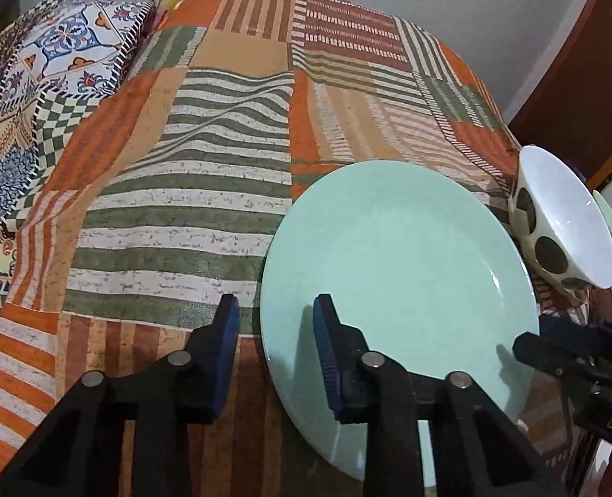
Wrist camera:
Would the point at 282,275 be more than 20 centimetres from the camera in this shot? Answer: no
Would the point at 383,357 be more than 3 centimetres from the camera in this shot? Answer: yes
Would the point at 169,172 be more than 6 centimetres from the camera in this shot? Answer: yes
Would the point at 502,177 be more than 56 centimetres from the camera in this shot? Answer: no
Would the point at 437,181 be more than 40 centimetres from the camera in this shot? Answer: no
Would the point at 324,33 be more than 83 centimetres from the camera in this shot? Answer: no
